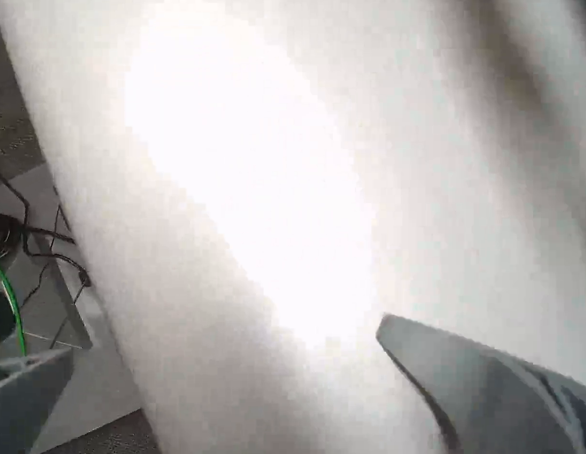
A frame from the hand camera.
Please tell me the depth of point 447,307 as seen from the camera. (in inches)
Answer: Depth: 4.4 inches.
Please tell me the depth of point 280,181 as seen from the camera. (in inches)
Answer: Depth: 4.5 inches.
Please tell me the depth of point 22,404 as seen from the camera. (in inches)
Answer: Depth: 3.2 inches.
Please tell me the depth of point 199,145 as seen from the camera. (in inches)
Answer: Depth: 4.5 inches.
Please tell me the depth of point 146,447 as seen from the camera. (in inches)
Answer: Depth: 35.5 inches.
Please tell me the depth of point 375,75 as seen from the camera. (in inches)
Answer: Depth: 4.7 inches.
